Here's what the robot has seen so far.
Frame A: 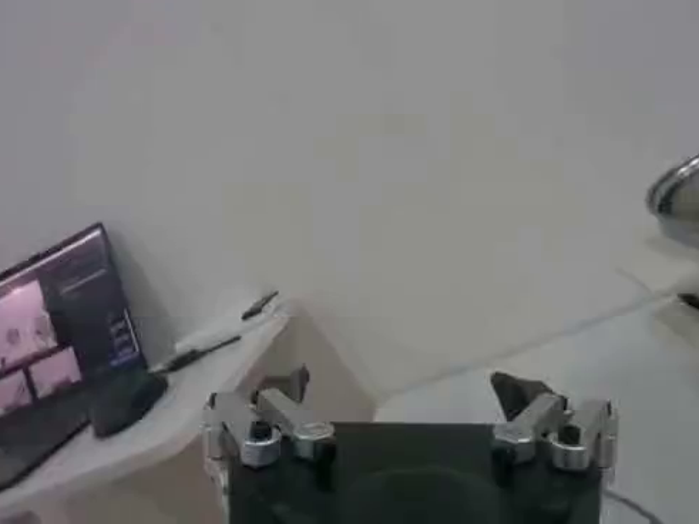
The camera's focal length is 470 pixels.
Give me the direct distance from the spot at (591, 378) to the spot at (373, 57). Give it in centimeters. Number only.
50.1
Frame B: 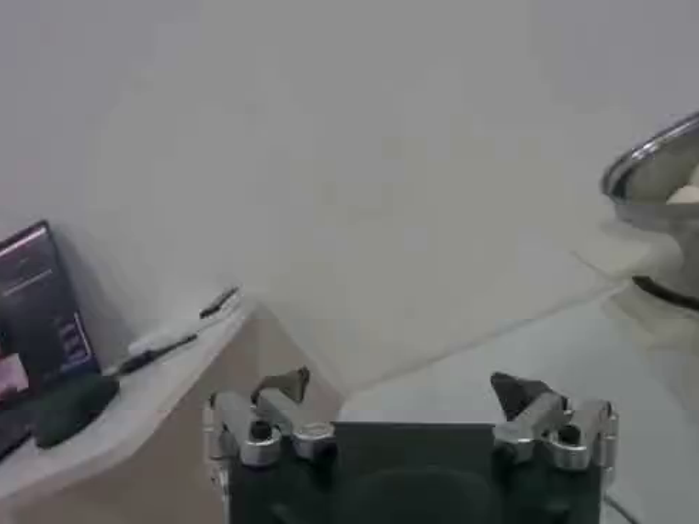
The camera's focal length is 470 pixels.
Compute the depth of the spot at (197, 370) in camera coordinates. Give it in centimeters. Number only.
54.1
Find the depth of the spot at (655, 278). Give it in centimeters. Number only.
31.5
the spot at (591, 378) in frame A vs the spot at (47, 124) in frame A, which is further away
spot at (47, 124) in frame A
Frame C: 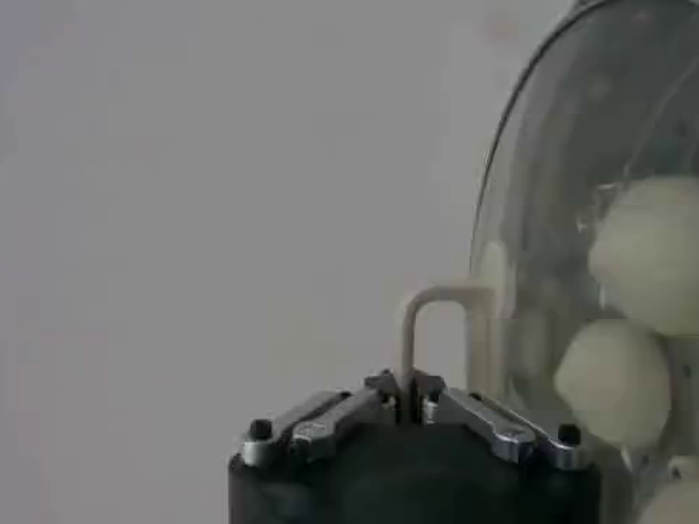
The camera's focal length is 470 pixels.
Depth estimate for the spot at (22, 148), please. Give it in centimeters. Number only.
54.4
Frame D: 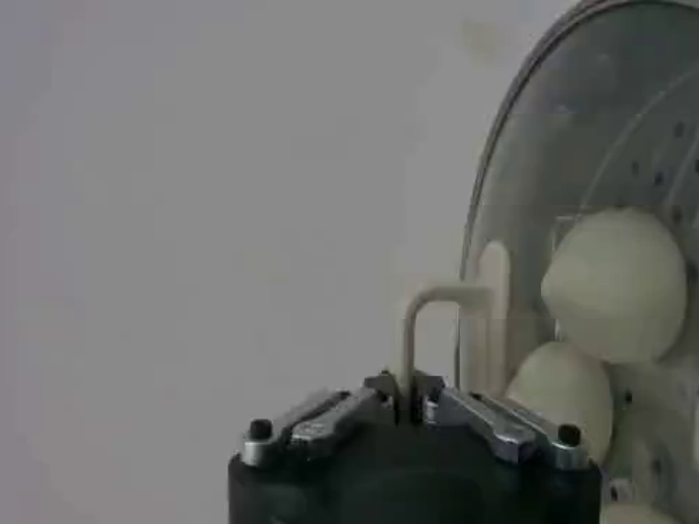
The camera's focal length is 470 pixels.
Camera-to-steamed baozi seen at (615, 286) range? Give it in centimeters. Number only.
20.3
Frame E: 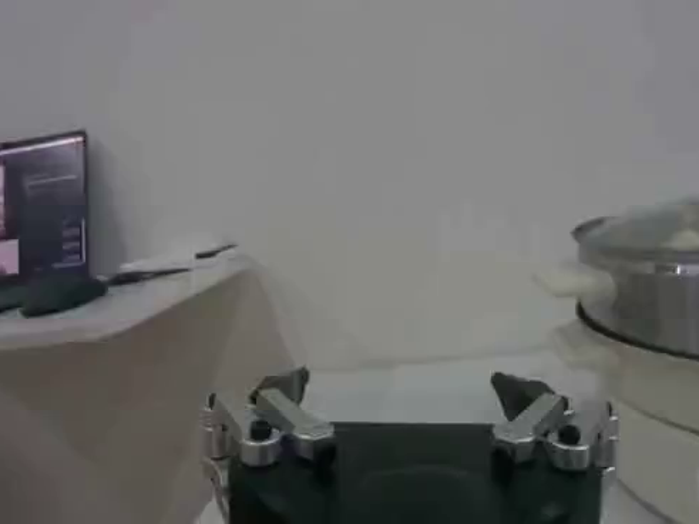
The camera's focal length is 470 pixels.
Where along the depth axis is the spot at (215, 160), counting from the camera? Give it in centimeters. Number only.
78.0
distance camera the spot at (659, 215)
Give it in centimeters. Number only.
48.2
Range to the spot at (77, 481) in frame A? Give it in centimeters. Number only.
46.9
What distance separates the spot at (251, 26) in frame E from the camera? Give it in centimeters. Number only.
73.2
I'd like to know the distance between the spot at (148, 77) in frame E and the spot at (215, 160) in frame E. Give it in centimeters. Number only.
17.1
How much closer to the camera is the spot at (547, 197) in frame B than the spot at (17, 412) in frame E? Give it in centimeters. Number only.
26.8
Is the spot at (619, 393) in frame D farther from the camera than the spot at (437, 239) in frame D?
no
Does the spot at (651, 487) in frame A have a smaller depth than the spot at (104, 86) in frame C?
yes
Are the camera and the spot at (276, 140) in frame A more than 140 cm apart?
no
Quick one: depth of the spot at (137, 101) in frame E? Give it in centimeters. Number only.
79.0
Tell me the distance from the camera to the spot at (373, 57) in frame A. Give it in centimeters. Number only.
63.6
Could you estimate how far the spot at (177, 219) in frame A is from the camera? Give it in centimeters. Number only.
76.8
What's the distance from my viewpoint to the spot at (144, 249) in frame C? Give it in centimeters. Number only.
52.6
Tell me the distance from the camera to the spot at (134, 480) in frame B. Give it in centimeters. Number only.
70.9
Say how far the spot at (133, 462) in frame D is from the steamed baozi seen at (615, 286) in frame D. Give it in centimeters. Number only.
48.8
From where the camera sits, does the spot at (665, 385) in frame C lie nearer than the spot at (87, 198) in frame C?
yes
